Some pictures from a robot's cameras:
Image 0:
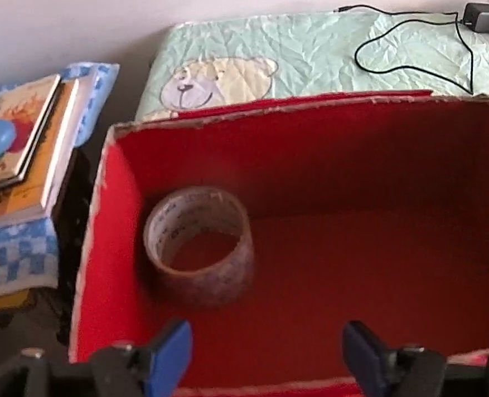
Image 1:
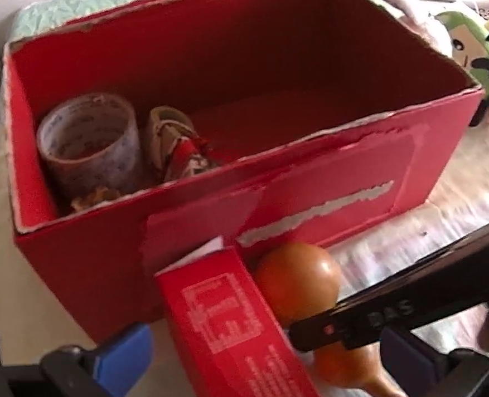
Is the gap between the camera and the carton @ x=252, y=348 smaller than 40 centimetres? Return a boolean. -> true
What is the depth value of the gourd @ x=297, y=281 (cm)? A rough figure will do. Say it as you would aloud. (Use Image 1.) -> twenty-four centimetres
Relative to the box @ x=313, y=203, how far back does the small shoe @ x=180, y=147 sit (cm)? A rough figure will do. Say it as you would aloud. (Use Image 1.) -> six centimetres
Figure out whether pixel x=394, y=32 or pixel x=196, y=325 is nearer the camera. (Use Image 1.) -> pixel x=196, y=325
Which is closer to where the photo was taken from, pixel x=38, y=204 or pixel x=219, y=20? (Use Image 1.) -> pixel x=38, y=204
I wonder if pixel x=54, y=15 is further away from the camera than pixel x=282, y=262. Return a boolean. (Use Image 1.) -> true
